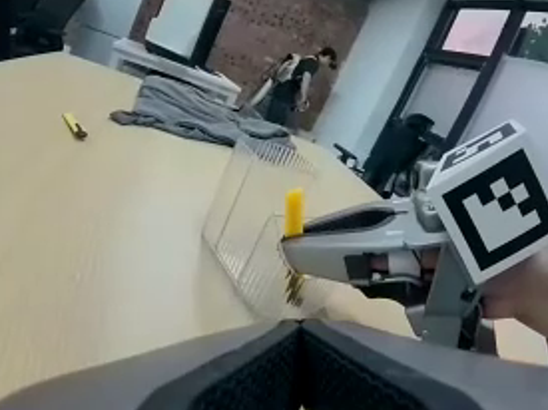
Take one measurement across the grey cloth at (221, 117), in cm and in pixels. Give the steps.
True size ~ 35.8 cm
Opposite edges: (136, 99), (286, 131)
Size in the image = sqrt((286 - 136)**2 + (131 - 99)**2) = 153 px
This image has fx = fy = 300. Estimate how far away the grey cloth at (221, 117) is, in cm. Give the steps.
Depth = focal length * true size / size in the image = 300 * 35.8 / 153 = 70.2 cm
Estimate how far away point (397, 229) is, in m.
0.199
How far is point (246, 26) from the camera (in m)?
3.587
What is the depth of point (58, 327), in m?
0.154
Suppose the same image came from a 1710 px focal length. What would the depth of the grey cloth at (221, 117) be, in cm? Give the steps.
Depth = focal length * true size / size in the image = 1710 * 35.8 / 153 = 400.1 cm
